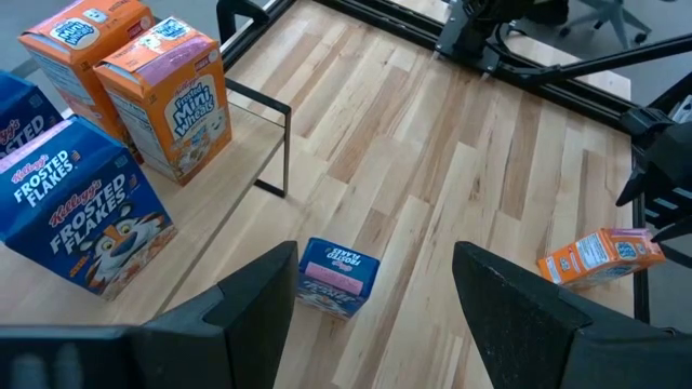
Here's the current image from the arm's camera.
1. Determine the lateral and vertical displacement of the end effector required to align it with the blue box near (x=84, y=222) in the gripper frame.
6.4 inches to the left, 1.0 inches down
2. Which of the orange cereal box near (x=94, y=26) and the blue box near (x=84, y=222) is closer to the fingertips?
The blue box
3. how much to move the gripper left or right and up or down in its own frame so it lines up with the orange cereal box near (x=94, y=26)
7.1 inches to the left, 3.3 inches up
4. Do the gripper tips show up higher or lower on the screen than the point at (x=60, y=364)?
Higher
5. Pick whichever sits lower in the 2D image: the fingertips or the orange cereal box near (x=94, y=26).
The fingertips
